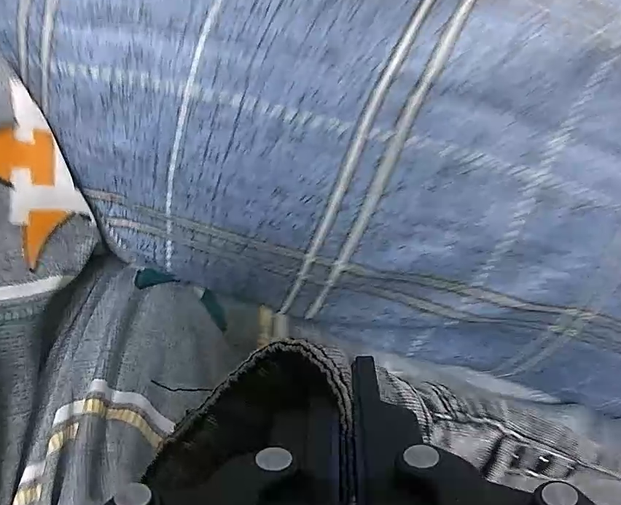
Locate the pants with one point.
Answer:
(520, 454)

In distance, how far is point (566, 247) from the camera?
7.67 inches

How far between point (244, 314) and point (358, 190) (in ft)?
0.329

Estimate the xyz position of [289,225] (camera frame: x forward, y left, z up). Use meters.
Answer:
(0.194, 0.009, 0.011)

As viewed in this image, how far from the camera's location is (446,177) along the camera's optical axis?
0.581 ft

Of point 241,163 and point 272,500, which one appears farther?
point 241,163

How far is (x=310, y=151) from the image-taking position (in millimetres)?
172

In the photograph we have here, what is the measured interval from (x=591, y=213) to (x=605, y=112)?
0.168ft

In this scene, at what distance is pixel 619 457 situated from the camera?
0.937 ft

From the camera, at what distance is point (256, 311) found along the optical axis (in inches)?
9.48

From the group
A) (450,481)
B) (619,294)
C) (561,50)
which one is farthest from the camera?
(619,294)

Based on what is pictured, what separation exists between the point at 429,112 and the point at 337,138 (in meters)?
0.037

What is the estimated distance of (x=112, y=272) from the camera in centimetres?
22.4

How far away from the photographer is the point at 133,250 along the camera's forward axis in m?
0.219

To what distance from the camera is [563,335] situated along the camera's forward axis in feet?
0.765

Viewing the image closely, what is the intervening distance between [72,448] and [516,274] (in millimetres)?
219

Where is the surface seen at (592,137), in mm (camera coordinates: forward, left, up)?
(164, -123, 51)
